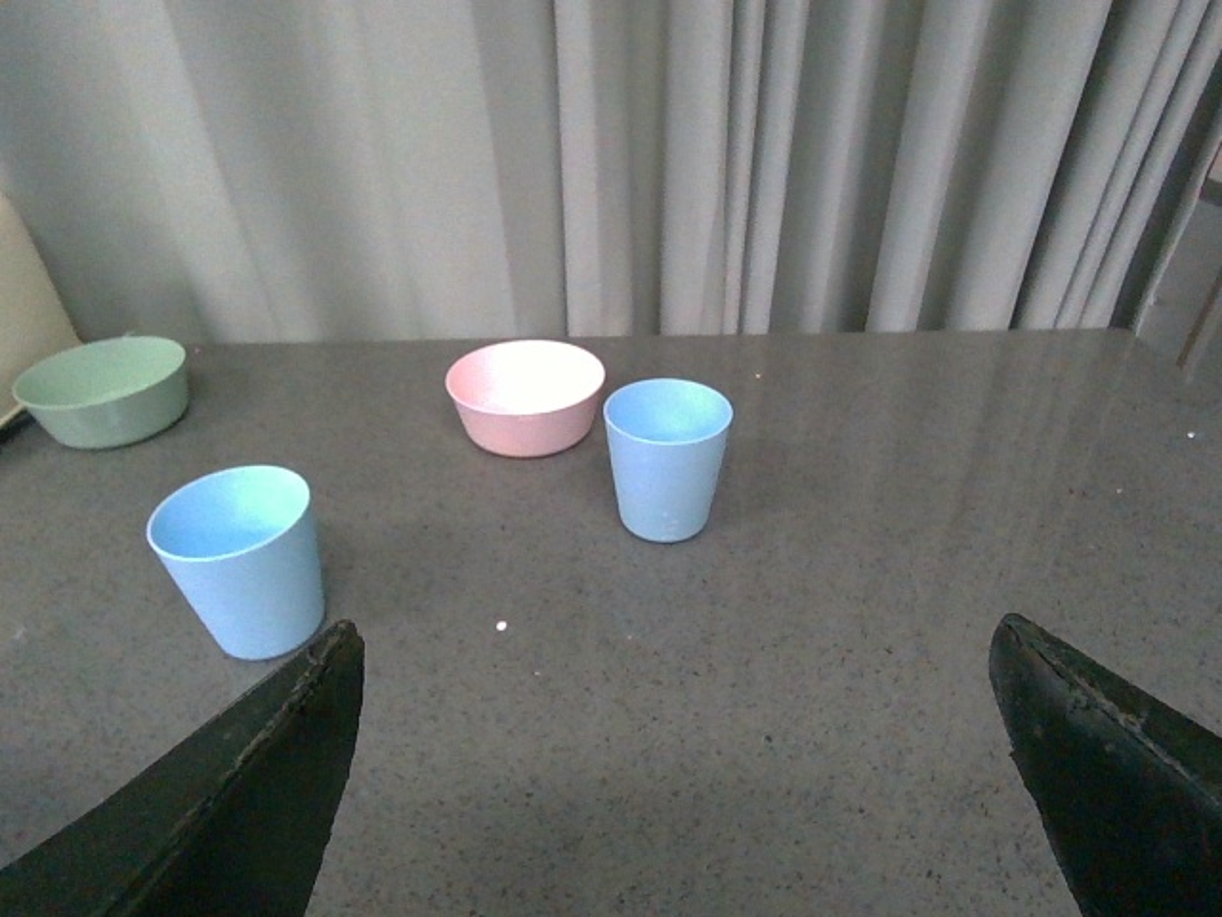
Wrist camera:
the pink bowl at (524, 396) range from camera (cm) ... 62.4
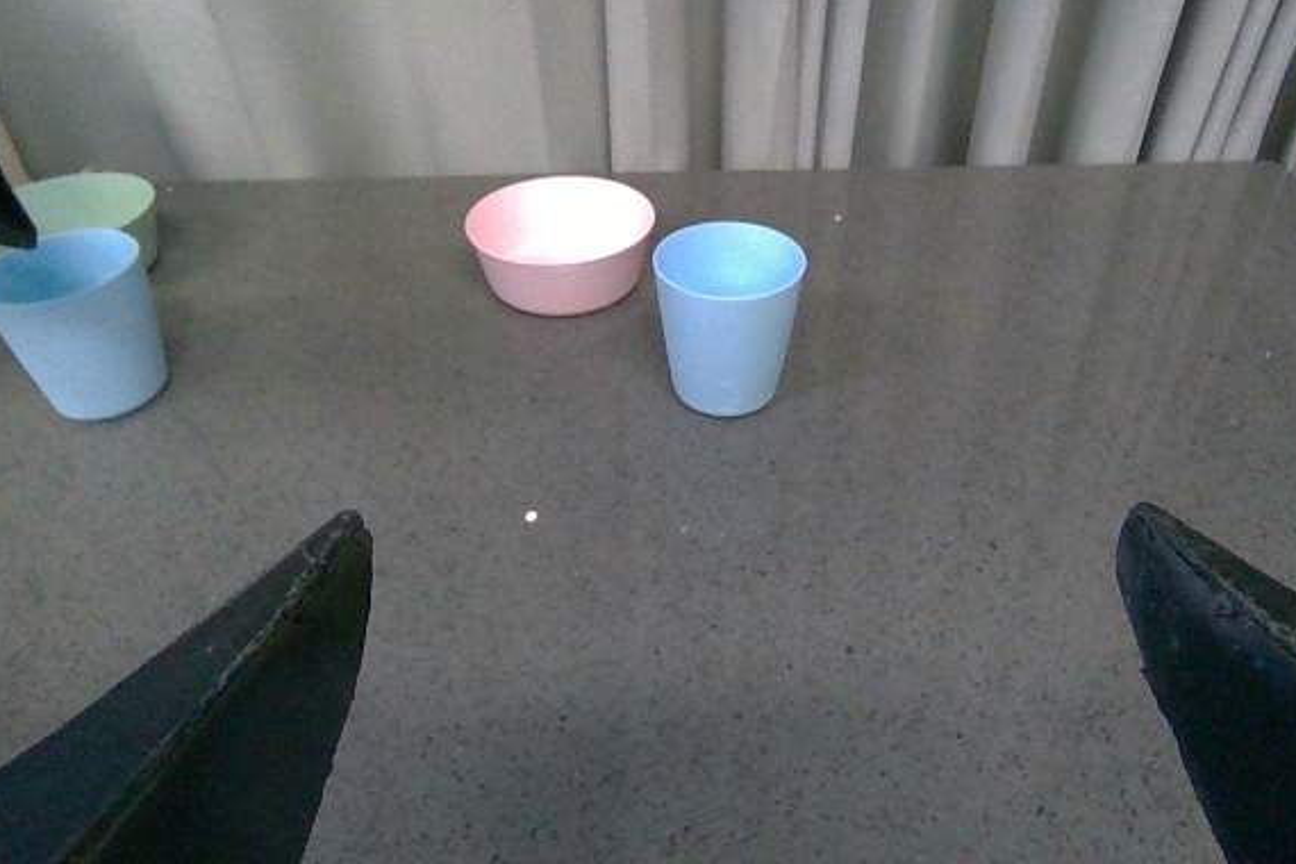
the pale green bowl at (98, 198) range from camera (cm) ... 63.6
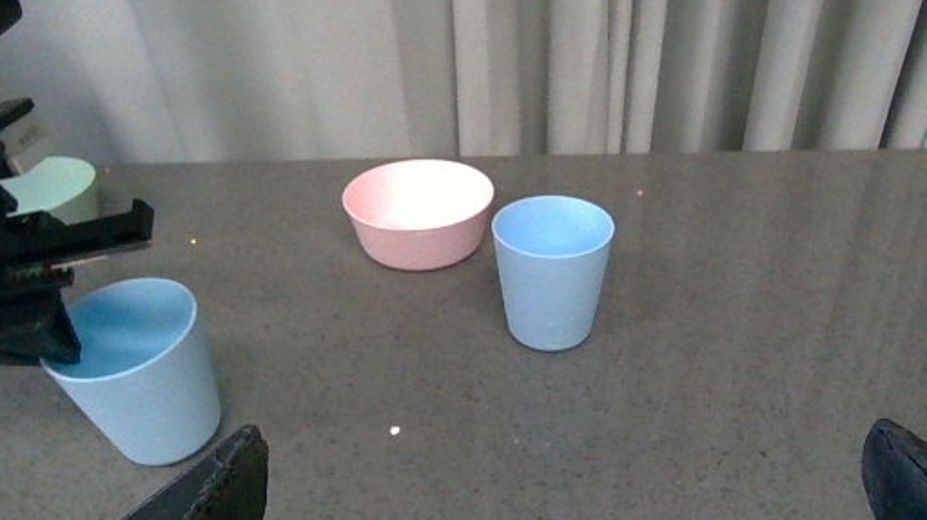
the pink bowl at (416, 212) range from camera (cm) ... 62.5
